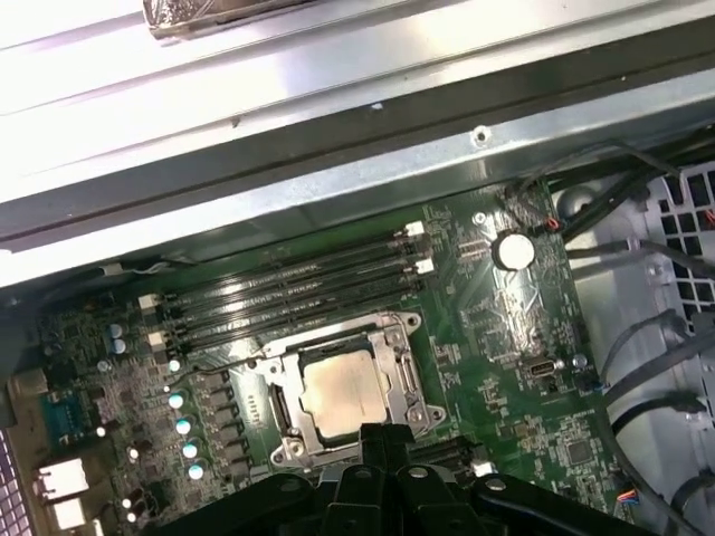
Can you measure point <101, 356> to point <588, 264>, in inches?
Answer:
11.7 inches.
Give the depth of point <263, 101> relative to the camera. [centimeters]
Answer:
27.8 centimeters.
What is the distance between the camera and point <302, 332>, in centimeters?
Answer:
25.4 centimeters.
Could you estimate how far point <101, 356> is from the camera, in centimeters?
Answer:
25.4 centimeters.
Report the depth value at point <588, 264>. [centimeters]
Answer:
27.3 centimeters.
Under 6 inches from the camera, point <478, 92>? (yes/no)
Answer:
Yes.
